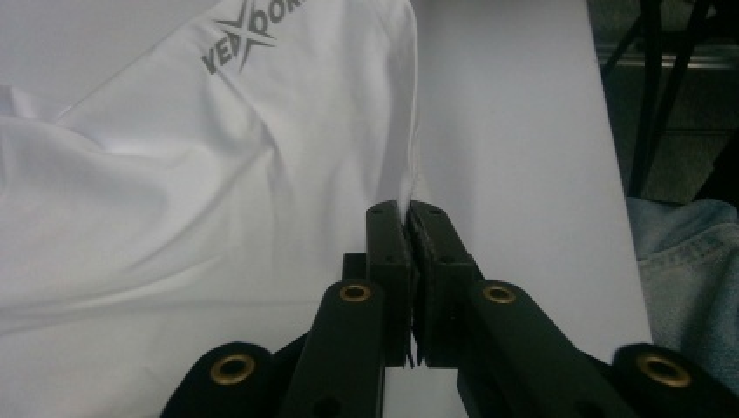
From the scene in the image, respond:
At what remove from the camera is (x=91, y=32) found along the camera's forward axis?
0.829 ft

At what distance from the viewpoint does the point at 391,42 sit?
184 mm

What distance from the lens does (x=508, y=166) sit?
0.163 m

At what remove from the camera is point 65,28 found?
0.848ft

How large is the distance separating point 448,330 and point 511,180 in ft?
0.328

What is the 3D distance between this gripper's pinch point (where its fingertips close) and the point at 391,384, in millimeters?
54

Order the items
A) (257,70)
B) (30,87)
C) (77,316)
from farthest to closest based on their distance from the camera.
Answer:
1. (30,87)
2. (257,70)
3. (77,316)

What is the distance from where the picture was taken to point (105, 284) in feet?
0.519

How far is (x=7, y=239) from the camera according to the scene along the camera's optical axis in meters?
0.172

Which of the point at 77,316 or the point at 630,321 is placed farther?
the point at 77,316

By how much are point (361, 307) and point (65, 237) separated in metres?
0.173

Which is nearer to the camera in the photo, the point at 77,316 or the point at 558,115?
the point at 77,316

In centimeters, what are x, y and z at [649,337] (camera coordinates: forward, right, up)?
(12.9, 9.6, -4.4)

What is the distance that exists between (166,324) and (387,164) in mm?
112

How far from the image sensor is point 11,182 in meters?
0.187

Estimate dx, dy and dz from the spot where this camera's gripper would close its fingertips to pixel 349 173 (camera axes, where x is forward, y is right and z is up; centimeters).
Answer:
(6.3, -1.9, 2.4)

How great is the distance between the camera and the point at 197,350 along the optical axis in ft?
0.448

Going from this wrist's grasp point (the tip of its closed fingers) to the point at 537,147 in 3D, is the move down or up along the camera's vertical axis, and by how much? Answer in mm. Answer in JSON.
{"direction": "up", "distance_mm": 35}

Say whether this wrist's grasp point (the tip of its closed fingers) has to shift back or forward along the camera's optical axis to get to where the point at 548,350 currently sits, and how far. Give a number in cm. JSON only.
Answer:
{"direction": "back", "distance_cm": 5.7}

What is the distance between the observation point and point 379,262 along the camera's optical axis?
77mm

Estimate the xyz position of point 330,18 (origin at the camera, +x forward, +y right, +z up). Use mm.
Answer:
(197, -21, 100)

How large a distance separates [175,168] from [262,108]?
0.170 feet

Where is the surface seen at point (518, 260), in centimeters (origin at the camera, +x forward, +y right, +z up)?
(14.3, 5.6, -1.9)

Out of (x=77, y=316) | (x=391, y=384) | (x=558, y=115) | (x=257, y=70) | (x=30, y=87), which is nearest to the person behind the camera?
(x=391, y=384)

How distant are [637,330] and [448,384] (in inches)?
2.69

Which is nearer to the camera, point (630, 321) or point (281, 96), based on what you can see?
point (630, 321)

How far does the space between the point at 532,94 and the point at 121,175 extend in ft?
0.668
